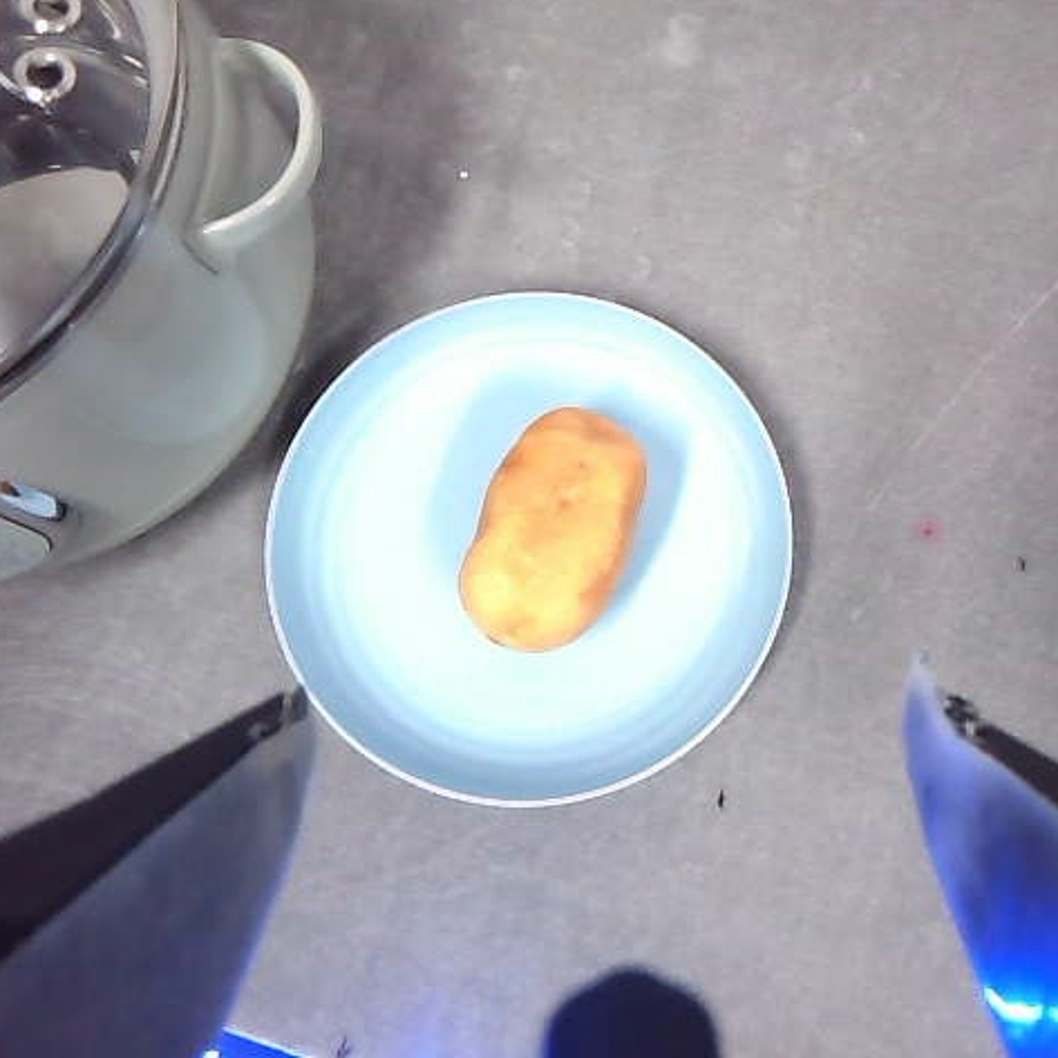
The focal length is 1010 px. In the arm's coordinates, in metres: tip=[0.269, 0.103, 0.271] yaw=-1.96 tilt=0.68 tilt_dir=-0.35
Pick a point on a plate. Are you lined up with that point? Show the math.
Plate: pixel (475, 721)
Going straight down, the gripper lands at: (632, 793)
Error right in the picture ≈ -0.060 m
Error up in the picture ≈ 0.026 m
Picture right, in the arm's axes = (cos(yaw), sin(yaw)) = (cos(-1.96), sin(-1.96)) = (-0.379, -0.925)
Picture up, in the arm's axes = (-sin(yaw), cos(yaw)) = (0.925, -0.379)
Move = error right × picture right + error up × picture up = -0.060 × (-0.379, -0.925) + 0.026 × (0.925, -0.379) = (0.047, 0.046) m
Target = tip + move = (0.269, 0.103) + (0.047, 0.046) = (0.316, 0.149) m
Distance to move = √(0.047² + 0.046²) = 0.066 m
Lined up (within 0.02 m)? 0.066 ≥ 0.02, so no
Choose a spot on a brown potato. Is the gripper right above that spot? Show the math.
Brown potato: pixel (549, 549)
Going straight down, the gripper lands at: (632, 793)
Error right in the picture ≈ -0.029 m
Error up in the picture ≈ 0.080 m
Picture right, in the arm's axes = (cos(yaw), sin(yaw)) = (cos(-1.96), sin(-1.96)) = (-0.379, -0.925)
Picture up, in the arm's axes = (-sin(yaw), cos(yaw)) = (0.925, -0.379)
Move = error right × picture right + error up × picture up = -0.029 × (-0.379, -0.925) + 0.080 × (0.925, -0.379) = (0.085, -0.003) m
Target = tip + move = (0.269, 0.103) + (0.085, -0.003) = (0.354, 0.100) m
Distance to move = √(0.085² + (-0.003)²) = 0.085 m
Lined up (within 0.02 m)? 0.085 ≥ 0.02, so no
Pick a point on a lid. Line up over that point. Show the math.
Lid: pixel (27, 97)
Going straight down, the gripper lands at: (632, 793)
Error right in the picture ≈ -0.244 m
Error up in the picture ≈ 0.268 m
Picture right, in the arm's axes = (cos(yaw), sin(yaw)) = (cos(-1.96), sin(-1.96)) = (-0.379, -0.925)
Picture up, in the arm's axes = (-sin(yaw), cos(yaw)) = (0.925, -0.379)
Move = error right × picture right + error up × picture up = -0.244 × (-0.379, -0.925) + 0.268 × (0.925, -0.379) = (0.340, 0.124) m
Target = tip + move = (0.269, 0.103) + (0.340, 0.124) = (0.609, 0.227) m
Distance to move = √(0.340² + 0.124²) = 0.362 m
Lined up to begin with (within 0.02 m)? 0.362 ≥ 0.02, so no
